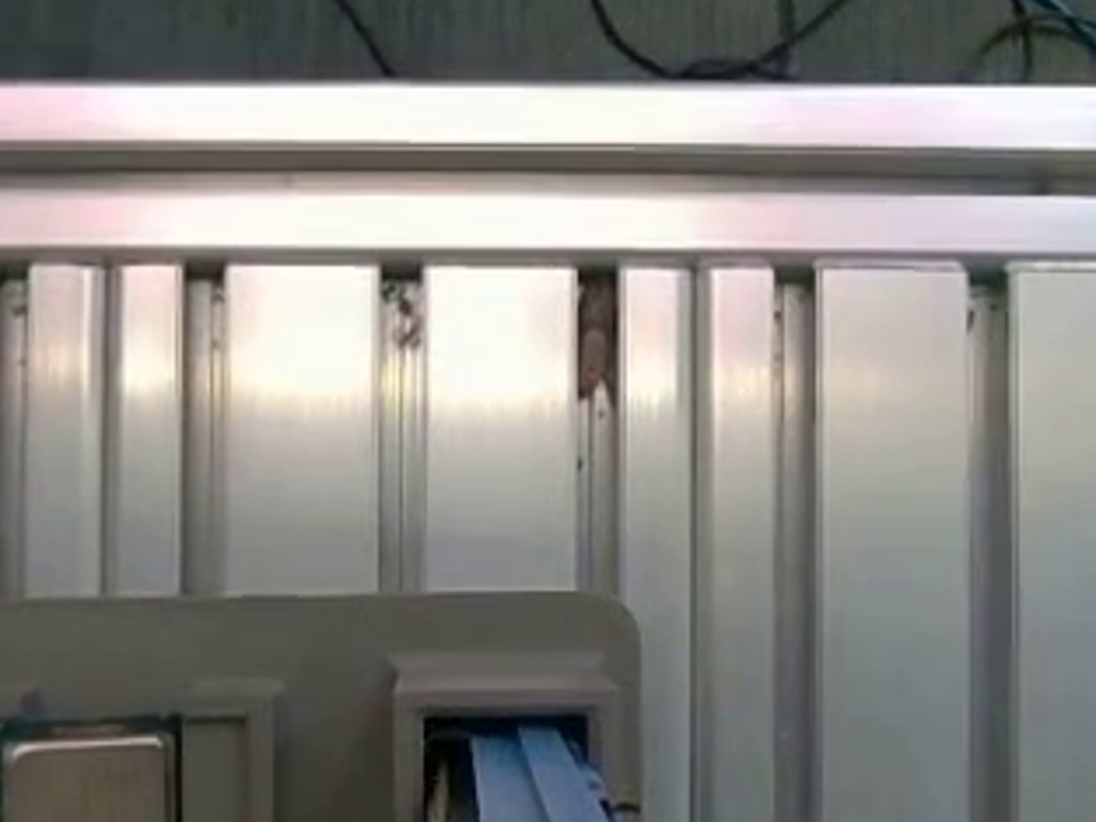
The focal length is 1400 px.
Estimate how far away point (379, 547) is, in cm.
28.3
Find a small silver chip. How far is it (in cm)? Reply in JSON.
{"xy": [89, 795], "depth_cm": 26.2}
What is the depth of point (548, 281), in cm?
28.4
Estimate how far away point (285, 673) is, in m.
0.271
